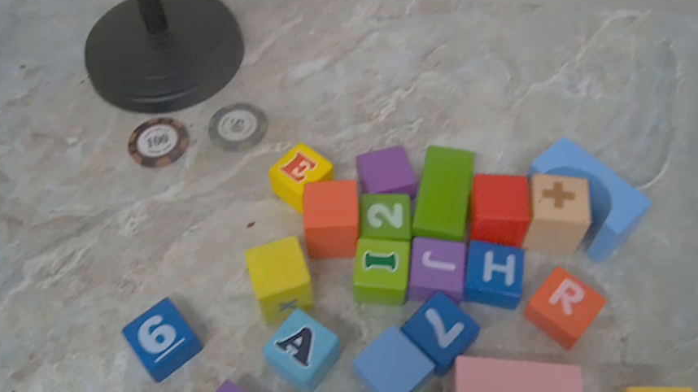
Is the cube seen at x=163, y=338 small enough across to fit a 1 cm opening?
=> No.
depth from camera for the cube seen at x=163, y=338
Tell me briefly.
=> Close to 29.1 cm.
